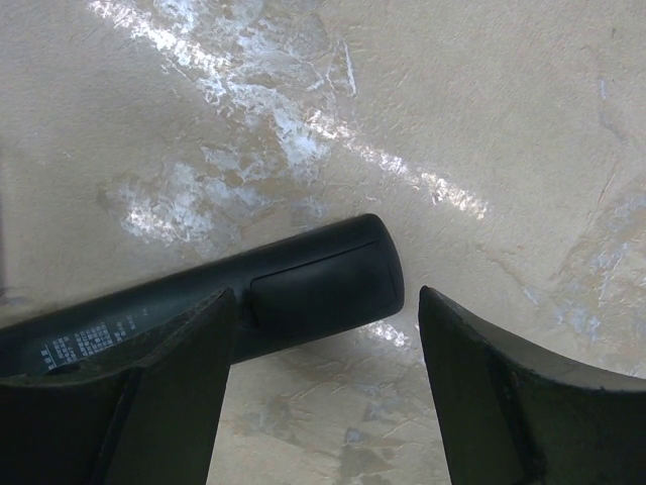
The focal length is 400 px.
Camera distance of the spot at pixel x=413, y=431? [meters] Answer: 0.202
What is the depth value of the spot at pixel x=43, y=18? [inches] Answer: 6.1
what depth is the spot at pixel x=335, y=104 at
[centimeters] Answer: 16.9
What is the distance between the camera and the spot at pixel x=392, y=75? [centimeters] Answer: 16.9
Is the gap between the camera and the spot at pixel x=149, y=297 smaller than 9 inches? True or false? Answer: true
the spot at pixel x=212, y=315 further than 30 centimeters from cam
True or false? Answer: false
